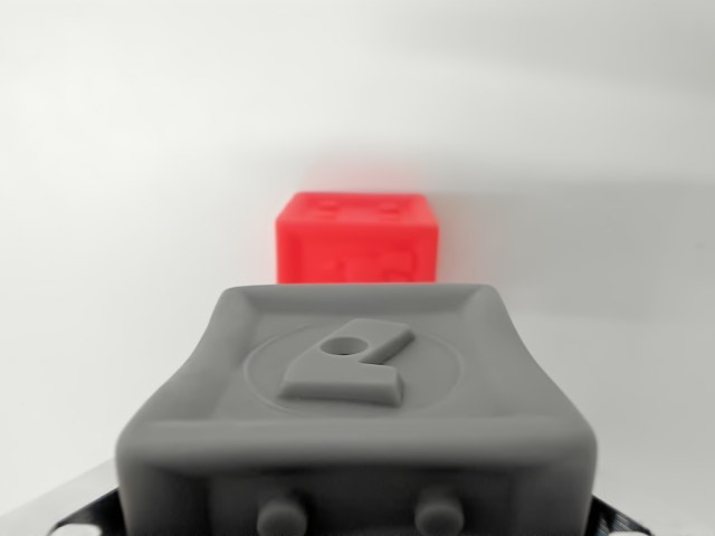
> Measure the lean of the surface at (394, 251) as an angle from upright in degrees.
roughly 87°
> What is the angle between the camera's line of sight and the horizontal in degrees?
roughly 74°
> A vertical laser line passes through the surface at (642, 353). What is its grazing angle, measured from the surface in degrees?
roughly 90°
